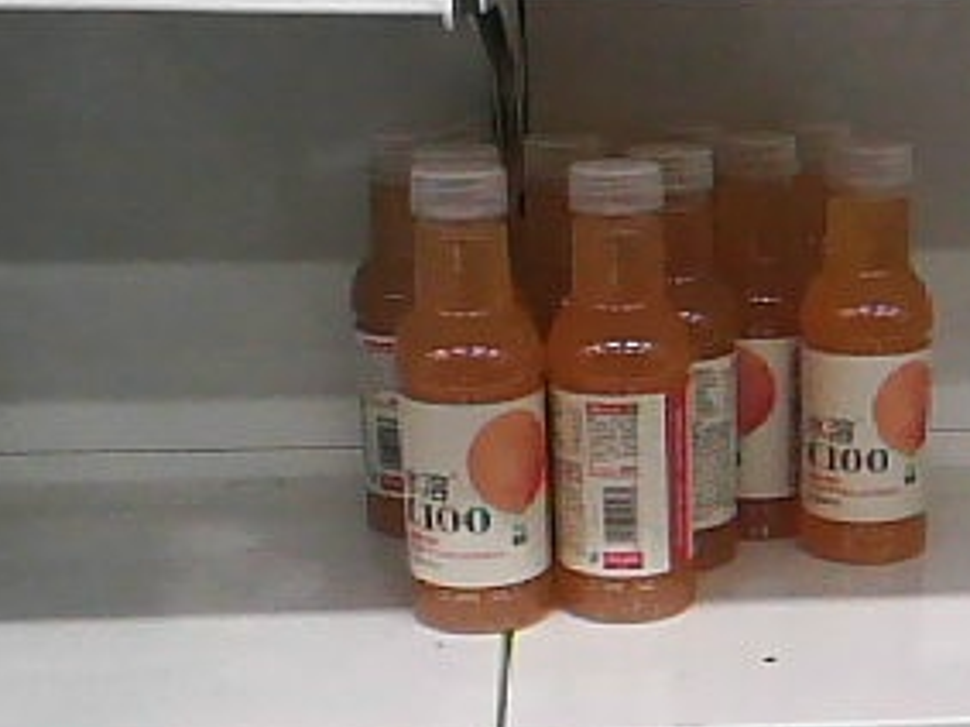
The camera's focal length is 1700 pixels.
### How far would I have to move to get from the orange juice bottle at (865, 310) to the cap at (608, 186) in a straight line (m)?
0.15 metres

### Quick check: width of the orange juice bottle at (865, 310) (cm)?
6 centimetres

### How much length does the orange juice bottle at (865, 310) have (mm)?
197 millimetres

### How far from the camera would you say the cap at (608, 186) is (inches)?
28 inches

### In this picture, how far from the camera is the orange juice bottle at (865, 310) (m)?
0.79 metres

